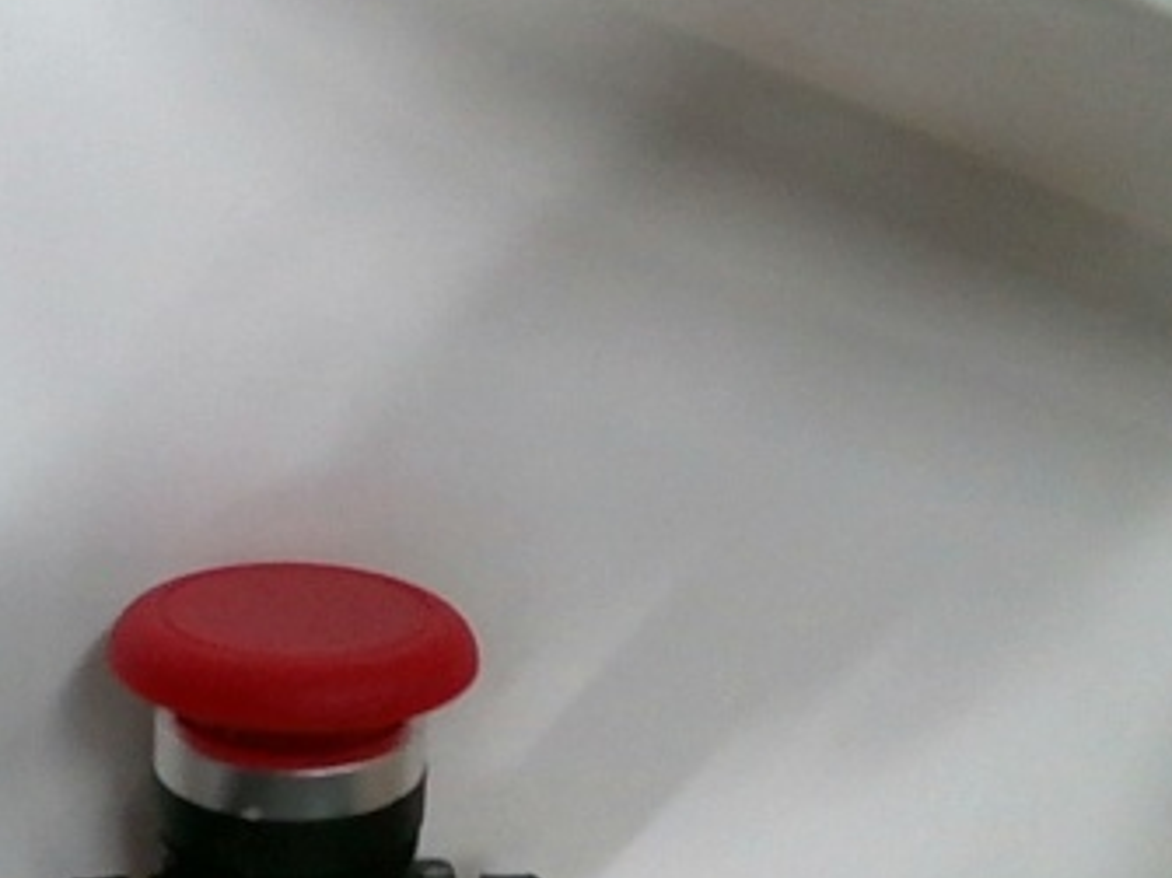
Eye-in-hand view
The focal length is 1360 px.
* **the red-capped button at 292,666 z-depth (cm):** 13.7
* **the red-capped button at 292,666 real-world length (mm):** 38
